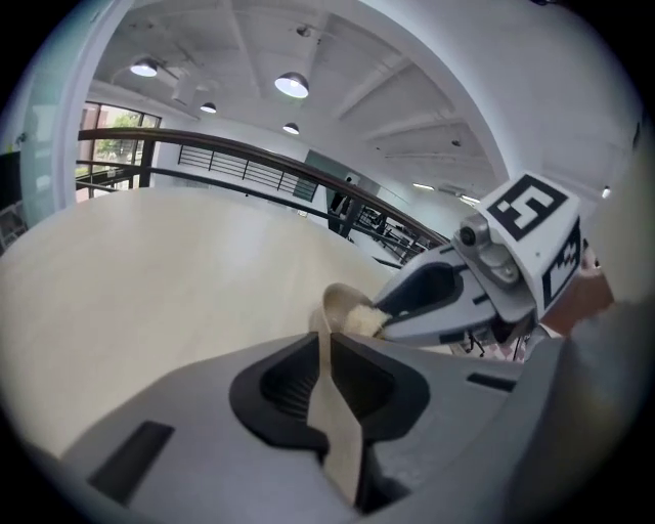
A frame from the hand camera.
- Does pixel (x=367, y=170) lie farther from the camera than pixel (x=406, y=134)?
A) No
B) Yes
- B
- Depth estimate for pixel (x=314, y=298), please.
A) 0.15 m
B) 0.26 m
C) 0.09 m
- B
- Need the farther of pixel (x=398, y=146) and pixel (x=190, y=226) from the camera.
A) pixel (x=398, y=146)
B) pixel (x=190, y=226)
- A
